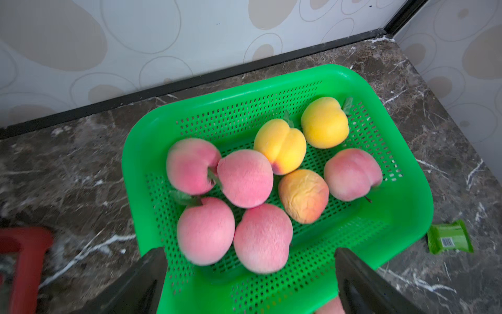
The pink peach located at 194,156 on the left side of the tool? Return a boolean.
true
am i left of the green snack packet located at 447,237
Return a boolean.
true
How far must the jaws travel forward to reach the level of the pink peach located at 194,156? No need to be exact.
14 centimetres
